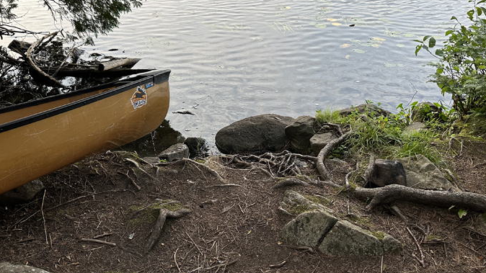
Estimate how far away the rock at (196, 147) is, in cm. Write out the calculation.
Opposite edges: (183, 142), (206, 142)
Real size: about 29.3 cm
Size in pixels = 206 - 183 = 23 px
Focal length: about 460 px
Depth = focal length * real size / size in pixels = 460 * 29.3 / 23 = 586.0 cm
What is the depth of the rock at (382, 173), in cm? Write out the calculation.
Opposite edges: (364, 173), (406, 178)
Real size: about 34.5 cm
Size in pixels = sqrt((406 - 364)^2 + (178 - 173)^2) = 42 px
Depth = focal length * real size / size in pixels = 460 * 34.5 / 42 = 377.9 cm
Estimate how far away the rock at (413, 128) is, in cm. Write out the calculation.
Opposite edges: (403, 132), (424, 124)
Real size: about 26.6 cm
Size in pixels = sqrt((424 - 403)^2 + (132 - 124)^2) = 22 px
Depth = focal length * real size / size in pixels = 460 * 26.6 / 22 = 556.2 cm
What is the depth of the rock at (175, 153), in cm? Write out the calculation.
Opposite edges: (158, 156), (188, 149)
Real size: about 37.1 cm
Size in pixels = sqrt((188 - 158)^2 + (156 - 149)^2) = 31 px
Depth = focal length * real size / size in pixels = 460 * 37.1 / 31 = 550.5 cm
